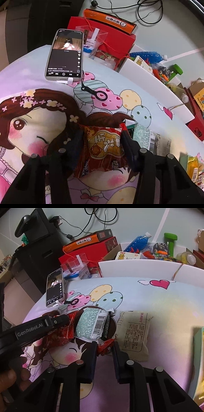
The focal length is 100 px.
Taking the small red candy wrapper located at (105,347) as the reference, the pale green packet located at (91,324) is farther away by 5.4 centimetres.
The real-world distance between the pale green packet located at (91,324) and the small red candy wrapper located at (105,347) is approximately 6.2 centimetres.
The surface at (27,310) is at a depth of 67.2 centimetres.
